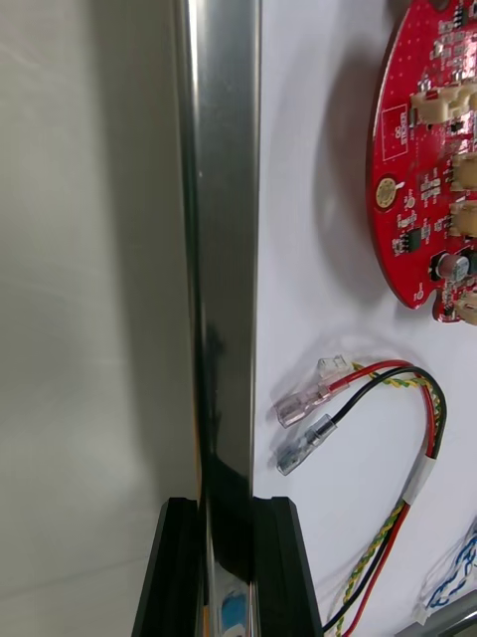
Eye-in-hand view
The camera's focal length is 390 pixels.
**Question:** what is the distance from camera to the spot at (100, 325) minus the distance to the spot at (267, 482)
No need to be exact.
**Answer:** -0.04 m

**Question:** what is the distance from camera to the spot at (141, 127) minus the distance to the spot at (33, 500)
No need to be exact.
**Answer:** -0.03 m

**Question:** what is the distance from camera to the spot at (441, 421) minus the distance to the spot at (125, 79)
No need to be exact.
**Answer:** 0.08 m

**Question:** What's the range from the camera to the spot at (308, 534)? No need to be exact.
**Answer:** 0.16 m

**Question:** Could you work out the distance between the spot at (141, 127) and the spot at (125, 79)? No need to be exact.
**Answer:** 0.01 m

